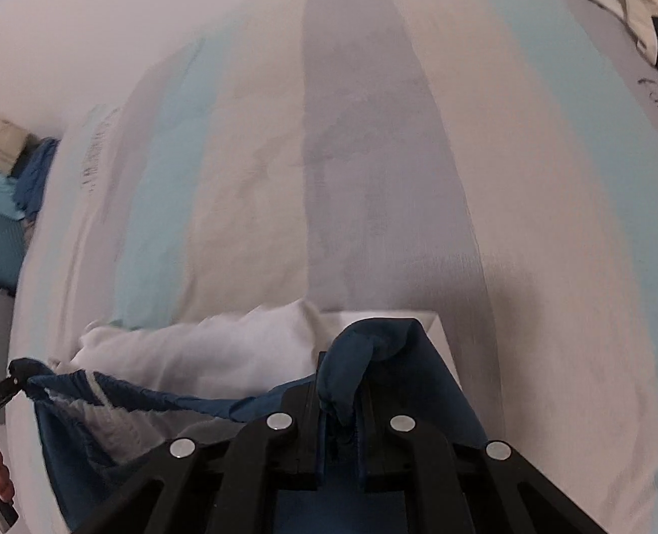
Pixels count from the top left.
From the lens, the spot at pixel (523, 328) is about 170 millimetres away.
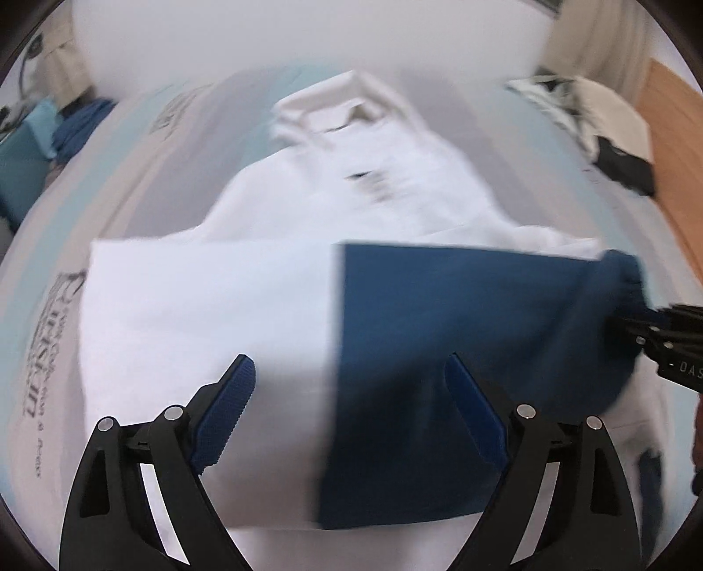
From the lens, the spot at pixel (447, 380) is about 110 millimetres away.
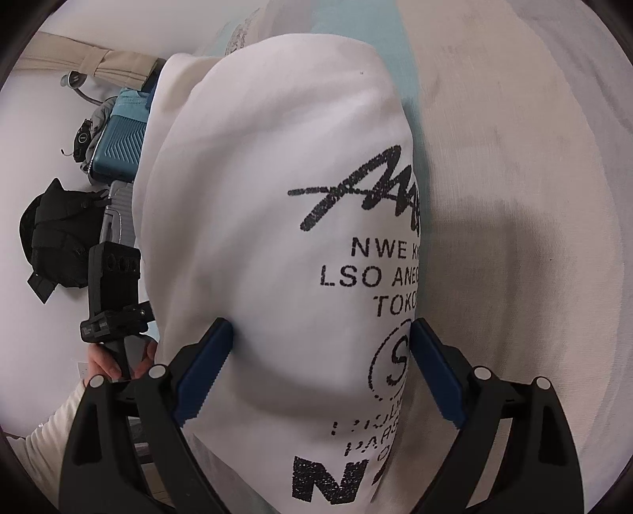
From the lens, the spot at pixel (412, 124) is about 124 millimetres away.
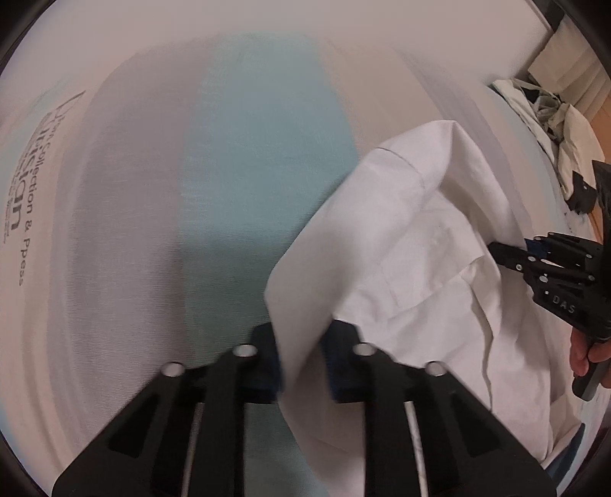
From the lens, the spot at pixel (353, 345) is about 78 millimetres away.
